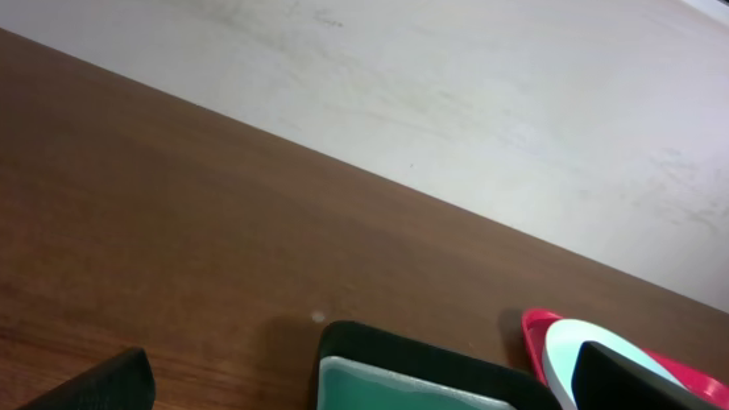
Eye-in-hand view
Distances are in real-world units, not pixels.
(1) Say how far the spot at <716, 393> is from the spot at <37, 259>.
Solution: approximately 0.687 m
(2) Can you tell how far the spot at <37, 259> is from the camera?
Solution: approximately 0.284 m
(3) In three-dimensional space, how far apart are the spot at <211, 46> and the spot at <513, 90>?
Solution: approximately 0.408 m
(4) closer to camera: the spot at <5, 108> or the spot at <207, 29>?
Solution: the spot at <5, 108>
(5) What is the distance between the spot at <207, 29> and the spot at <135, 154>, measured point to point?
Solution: approximately 0.217 m
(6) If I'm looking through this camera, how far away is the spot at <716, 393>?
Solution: approximately 0.486 m
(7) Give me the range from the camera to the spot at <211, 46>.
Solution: approximately 0.566 m
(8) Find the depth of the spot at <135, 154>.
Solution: approximately 0.433 m
